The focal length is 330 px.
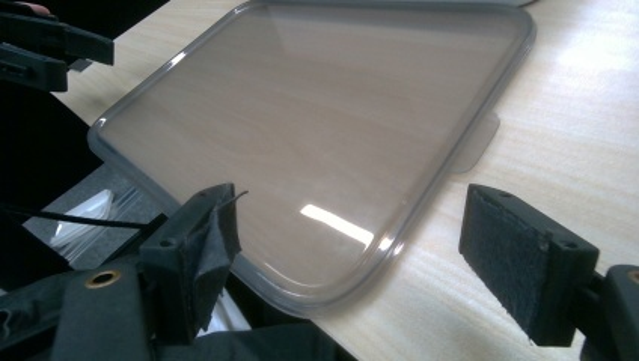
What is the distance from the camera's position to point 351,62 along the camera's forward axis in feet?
0.82

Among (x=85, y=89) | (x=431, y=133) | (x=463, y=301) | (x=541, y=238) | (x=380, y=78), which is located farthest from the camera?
(x=85, y=89)

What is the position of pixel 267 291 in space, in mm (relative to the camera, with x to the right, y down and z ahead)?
(-25, 54, 159)

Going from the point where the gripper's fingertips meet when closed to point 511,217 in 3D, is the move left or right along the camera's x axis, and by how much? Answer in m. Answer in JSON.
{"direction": "right", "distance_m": 0.036}

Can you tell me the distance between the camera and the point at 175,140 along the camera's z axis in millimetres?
262

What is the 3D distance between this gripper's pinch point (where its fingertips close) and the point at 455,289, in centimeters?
6.5

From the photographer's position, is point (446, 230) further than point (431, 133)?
No

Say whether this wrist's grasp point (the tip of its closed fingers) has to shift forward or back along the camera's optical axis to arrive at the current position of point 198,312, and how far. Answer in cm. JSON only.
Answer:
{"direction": "back", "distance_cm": 4.0}

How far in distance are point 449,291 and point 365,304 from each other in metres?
0.04

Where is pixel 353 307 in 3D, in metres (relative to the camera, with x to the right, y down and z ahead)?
(0.015, 0.056, 0.142)

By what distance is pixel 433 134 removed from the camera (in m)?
0.18

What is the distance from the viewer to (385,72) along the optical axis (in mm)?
231

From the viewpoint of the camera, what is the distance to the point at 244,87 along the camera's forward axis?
0.28 metres

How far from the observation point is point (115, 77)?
0.38 metres

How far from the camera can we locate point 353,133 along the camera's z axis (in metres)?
0.20

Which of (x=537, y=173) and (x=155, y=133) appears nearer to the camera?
(x=537, y=173)

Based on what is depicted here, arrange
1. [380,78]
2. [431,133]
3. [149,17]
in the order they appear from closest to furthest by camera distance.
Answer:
1. [431,133]
2. [380,78]
3. [149,17]

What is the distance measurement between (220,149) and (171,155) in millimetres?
46

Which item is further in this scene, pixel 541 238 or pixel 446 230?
pixel 446 230

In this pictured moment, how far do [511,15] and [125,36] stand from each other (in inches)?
18.87

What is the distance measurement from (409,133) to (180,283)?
0.516ft

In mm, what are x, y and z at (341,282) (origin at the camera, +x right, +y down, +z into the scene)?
(10, 47, 150)

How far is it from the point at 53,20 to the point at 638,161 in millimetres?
435

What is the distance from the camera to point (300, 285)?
0.16 m

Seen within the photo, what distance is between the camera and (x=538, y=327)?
0.230 ft

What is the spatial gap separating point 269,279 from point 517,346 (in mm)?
107

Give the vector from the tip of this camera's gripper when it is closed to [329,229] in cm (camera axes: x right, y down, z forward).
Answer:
(-0.3, 1.9, 5.7)
